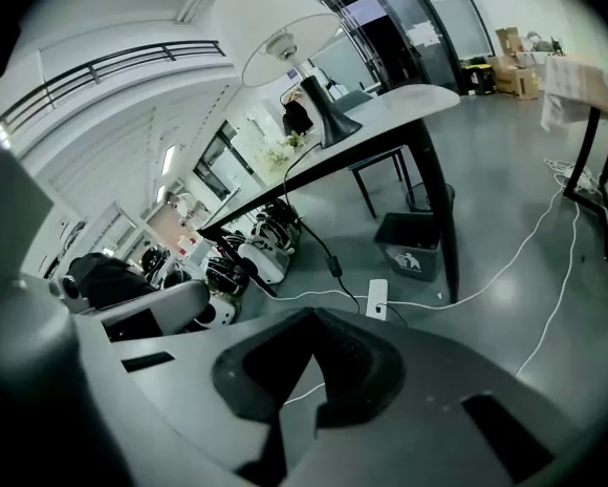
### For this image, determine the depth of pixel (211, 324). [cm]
About 122.8 cm.

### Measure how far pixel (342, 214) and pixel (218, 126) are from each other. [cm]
I'd say 464.8 cm.

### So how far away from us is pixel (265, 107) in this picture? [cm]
Estimated at 250.1 cm.

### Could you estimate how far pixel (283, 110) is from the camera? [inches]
Estimated at 103.5 in.

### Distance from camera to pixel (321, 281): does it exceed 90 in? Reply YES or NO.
NO.

